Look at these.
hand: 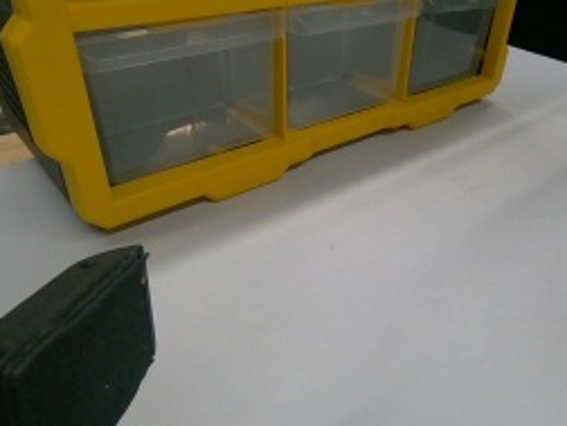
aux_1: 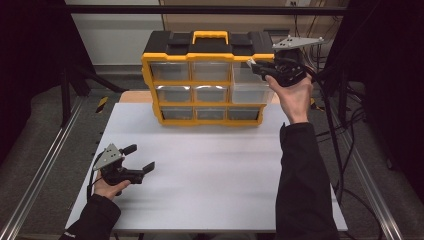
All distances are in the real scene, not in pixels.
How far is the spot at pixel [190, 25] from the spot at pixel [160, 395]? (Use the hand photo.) 0.179 m
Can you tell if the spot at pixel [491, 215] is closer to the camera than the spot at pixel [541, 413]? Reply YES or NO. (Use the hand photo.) NO
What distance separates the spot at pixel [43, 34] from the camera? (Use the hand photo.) 0.217 m
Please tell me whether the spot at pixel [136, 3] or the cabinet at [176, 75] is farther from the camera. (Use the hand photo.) the cabinet at [176, 75]
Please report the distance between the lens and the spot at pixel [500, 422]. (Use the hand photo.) 0.182 m
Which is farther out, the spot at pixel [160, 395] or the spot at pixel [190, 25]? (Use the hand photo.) the spot at pixel [190, 25]
